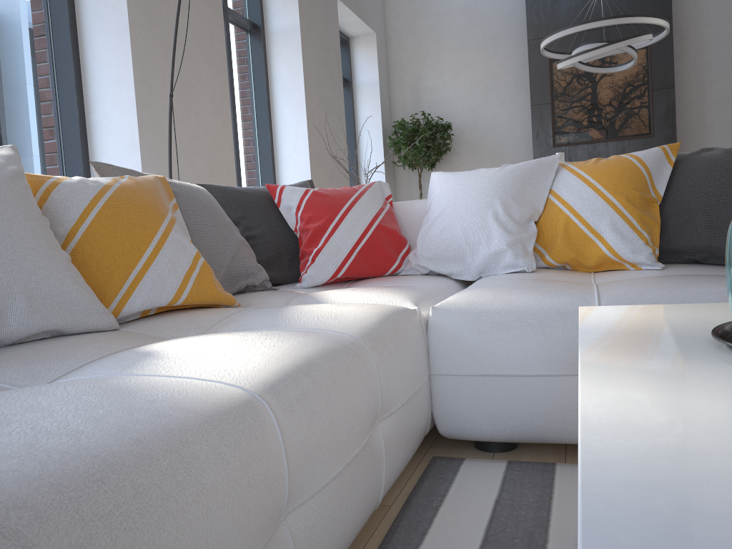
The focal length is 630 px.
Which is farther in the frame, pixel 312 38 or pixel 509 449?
pixel 312 38

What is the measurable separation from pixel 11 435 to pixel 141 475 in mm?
133

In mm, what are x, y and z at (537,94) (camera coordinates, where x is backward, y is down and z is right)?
(-7235, -2052, 1954)

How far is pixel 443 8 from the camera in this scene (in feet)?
25.6

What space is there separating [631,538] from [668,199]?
199cm

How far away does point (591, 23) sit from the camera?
4.83 metres

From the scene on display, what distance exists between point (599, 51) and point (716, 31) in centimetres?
293

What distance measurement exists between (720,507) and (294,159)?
17.9 feet

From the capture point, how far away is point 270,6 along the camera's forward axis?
5.57m

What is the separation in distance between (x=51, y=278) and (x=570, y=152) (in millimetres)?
6754

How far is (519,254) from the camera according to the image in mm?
2080

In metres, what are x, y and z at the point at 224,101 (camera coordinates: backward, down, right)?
(-4.26, -1.17, -0.95)

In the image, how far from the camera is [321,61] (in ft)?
19.5

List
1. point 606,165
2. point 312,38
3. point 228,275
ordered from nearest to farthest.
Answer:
point 228,275 < point 606,165 < point 312,38

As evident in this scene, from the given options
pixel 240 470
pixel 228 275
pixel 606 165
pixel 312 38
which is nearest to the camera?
pixel 240 470

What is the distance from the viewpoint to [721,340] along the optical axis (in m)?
0.70

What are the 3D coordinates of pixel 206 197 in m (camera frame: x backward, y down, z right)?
(-2.03, -0.25, -0.51)

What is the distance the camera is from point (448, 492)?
4.65 feet

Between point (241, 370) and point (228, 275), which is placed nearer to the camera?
point (241, 370)

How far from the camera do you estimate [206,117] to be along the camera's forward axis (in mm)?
4040

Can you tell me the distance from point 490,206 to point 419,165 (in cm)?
541

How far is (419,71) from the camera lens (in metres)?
7.96

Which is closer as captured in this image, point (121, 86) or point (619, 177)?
point (619, 177)
